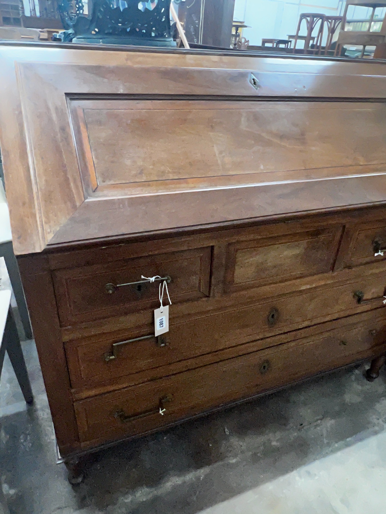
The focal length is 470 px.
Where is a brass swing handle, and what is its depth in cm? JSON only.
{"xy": [138, 283], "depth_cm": 78.8}
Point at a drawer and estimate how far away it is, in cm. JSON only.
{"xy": [128, 299], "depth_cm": 80.6}
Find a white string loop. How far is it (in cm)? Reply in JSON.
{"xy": [159, 290], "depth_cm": 81.9}
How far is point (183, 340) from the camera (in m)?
0.91
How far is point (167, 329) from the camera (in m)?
0.87
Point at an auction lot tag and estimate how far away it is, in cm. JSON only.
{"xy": [161, 320], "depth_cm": 84.7}
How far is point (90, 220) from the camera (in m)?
0.72
